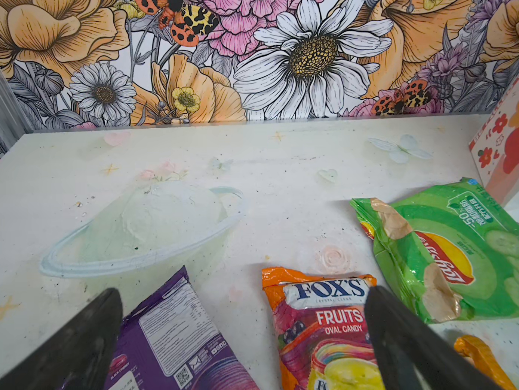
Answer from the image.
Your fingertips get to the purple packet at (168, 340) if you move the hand 2.7 inches left, 6.1 inches down and 3.0 inches forward.
